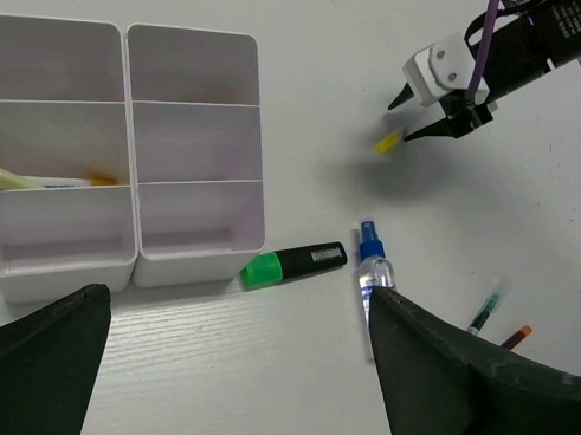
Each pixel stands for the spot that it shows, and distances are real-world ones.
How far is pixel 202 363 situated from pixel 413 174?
1.052ft

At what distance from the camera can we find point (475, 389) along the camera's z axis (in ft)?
0.25

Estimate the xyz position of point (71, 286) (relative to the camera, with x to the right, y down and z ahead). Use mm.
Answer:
(-157, 49, 319)

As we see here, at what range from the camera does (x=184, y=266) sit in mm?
340

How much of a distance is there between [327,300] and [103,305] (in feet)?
1.01

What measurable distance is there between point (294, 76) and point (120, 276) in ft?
1.04

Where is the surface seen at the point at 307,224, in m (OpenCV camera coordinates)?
(0.016, 0.007, 0.457)

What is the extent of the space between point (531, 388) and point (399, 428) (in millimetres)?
57

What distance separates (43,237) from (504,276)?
467mm

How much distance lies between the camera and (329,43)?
583 mm

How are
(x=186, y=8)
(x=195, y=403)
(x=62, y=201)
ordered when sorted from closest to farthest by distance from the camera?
(x=62, y=201), (x=195, y=403), (x=186, y=8)

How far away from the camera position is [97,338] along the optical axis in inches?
5.27

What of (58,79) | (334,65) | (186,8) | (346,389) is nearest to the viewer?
(58,79)

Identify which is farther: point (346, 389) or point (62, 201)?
point (346, 389)

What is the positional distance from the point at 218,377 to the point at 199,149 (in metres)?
0.18

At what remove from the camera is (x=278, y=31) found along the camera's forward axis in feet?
1.83

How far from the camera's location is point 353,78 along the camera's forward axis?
57.2 cm

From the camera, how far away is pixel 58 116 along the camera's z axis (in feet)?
0.97

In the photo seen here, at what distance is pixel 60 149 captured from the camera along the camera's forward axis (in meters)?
0.33

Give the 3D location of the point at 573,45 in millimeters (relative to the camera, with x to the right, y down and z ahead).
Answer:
(233, -142, 409)

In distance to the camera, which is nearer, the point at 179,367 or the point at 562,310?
the point at 179,367

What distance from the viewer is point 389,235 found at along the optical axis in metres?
0.49

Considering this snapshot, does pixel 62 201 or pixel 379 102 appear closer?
pixel 62 201
